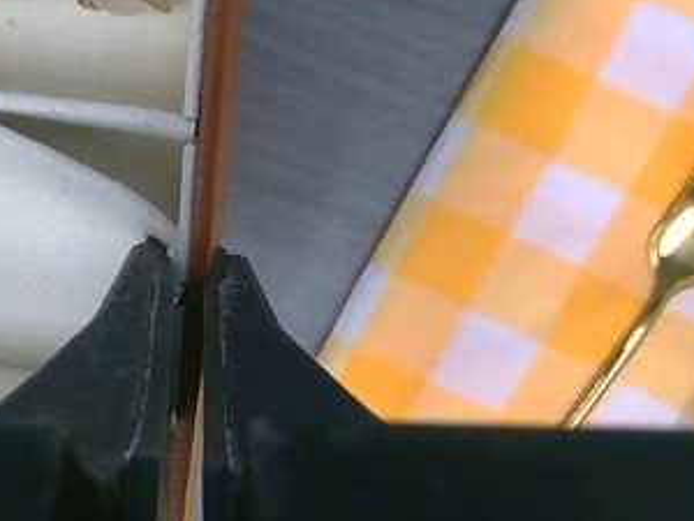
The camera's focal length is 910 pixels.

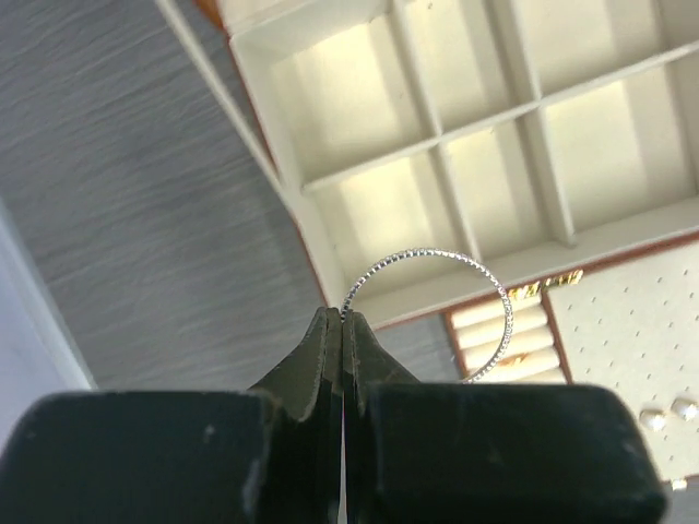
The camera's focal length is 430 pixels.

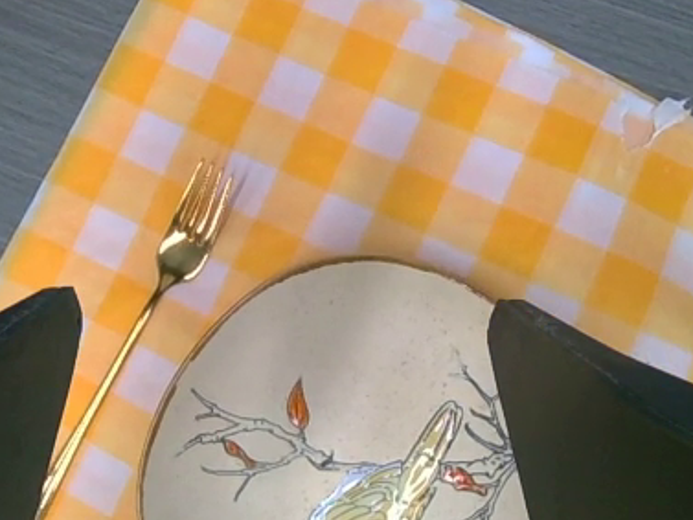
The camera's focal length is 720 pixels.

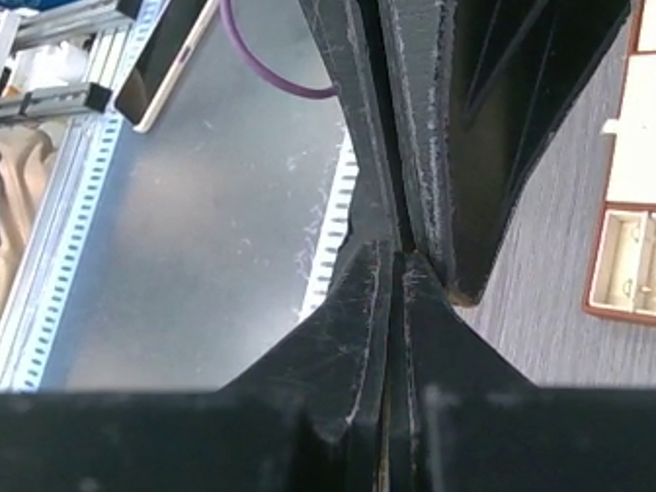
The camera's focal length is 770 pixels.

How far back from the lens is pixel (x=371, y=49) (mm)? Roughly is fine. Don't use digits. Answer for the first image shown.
two hundred seventy-six millimetres
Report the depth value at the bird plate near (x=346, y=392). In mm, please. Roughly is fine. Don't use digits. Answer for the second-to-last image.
three hundred twenty-five millimetres
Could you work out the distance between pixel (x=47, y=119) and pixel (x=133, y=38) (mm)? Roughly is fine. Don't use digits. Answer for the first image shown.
eighteen millimetres
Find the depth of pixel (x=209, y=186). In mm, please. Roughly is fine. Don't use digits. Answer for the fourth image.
six hundred ninety-four millimetres
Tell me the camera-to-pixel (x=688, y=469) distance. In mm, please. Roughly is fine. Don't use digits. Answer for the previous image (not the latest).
seventy-nine millimetres
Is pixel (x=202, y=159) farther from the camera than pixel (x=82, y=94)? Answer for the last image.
no
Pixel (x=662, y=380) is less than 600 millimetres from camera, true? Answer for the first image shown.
yes
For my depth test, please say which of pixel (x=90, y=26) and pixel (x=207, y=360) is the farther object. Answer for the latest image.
pixel (x=90, y=26)
